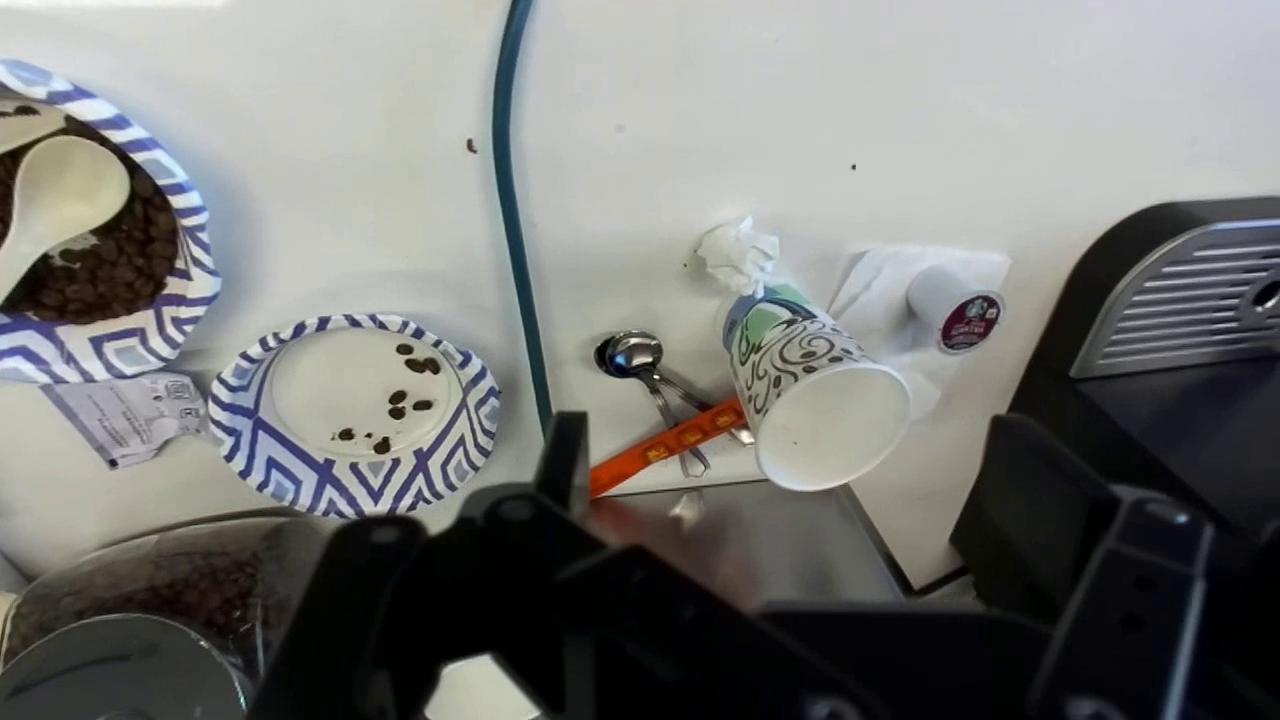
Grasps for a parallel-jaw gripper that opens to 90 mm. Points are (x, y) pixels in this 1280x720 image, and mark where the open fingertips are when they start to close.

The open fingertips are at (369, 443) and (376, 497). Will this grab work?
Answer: Yes

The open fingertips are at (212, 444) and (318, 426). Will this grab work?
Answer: No

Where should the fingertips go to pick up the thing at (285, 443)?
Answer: [[197, 378], [290, 386]]

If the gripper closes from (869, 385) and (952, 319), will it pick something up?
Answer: No

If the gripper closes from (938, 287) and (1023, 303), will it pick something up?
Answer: No

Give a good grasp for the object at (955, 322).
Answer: [[903, 336], [987, 260]]

